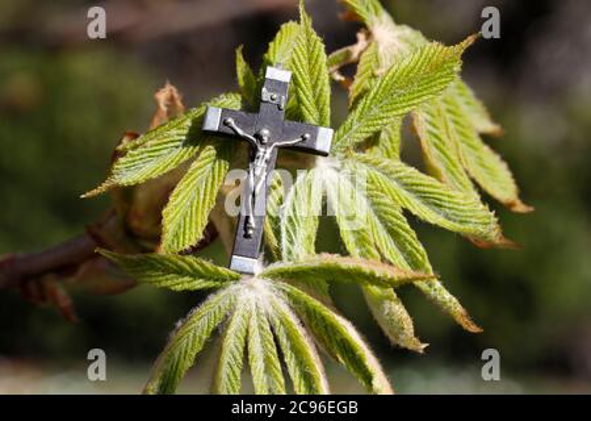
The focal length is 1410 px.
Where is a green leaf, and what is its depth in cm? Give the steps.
Location: (364, 246)
Opposite edges: (332, 169), (406, 347)
Apparent span = √((406 - 332)² + (347 - 169)²) = 193 px
Actual span ≈ 4.5 cm
Depth = focal length × actual span / apparent span = 1410 × 4.5 / 193 = 32.9 cm
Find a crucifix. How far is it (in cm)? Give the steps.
Location: (263, 157)
Opposite edges: (242, 272), (279, 70)
Apparent span = √((279 - 242)² + (272 - 70)²) = 205 px
Actual span ≈ 4.8 cm
Depth = focal length × actual span / apparent span = 1410 × 4.8 / 205 = 33.0 cm
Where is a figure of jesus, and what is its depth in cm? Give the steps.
Location: (258, 166)
Opposite edges: (248, 237), (263, 129)
Apparent span = √((263 - 248)² + (237 - 129)²) = 109 px
Actual span ≈ 2.5 cm
Depth = focal length × actual span / apparent span = 1410 × 2.5 / 109 = 32.3 cm
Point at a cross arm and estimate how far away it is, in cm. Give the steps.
Location: (229, 116)
Opposite edges: (204, 119), (254, 126)
Apparent span = √((254 - 204)² + (126 - 119)²) = 50 px
Actual span ≈ 1.2 cm
Depth = focal length × actual span / apparent span = 1410 × 1.2 / 50 = 33.8 cm
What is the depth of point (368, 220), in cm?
32.6
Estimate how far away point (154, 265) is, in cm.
31.2
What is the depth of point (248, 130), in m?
0.33
